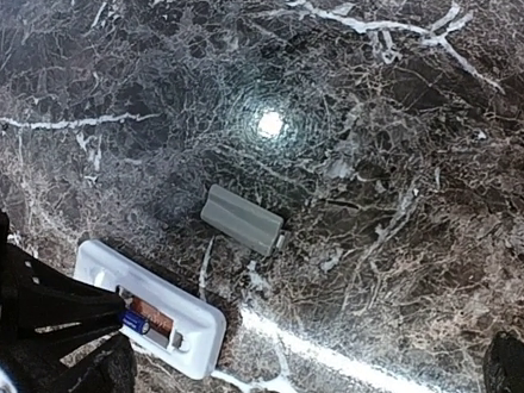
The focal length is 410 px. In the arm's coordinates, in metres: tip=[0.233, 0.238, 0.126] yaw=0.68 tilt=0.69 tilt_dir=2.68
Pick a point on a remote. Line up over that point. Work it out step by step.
Remote: at (170, 322)
Spot straight below the gripper: (383, 292)
Gap right in the picture ≈ -0.124 m
Gap up in the picture ≈ -0.024 m
Picture right, in the arm's axes = (cos(yaw), sin(yaw)) = (cos(0.68), sin(0.68)) = (0.778, 0.629)
Picture up, in the arm's axes = (-sin(yaw), cos(yaw)) = (-0.629, 0.778)
Move = gap right · picture right + gap up · picture up = -0.124 · (0.778, 0.629) + (-0.024) · (-0.629, 0.778) = (-0.081, -0.097) m
Target = tip + move = (0.233, 0.238) + (-0.081, -0.097) = (0.152, 0.141) m
Length of the move = √((-0.081)² + (-0.097)²) = 0.126 m
Lined up before the move (within 0.02 m)? 0.126 ≥ 0.02, so no
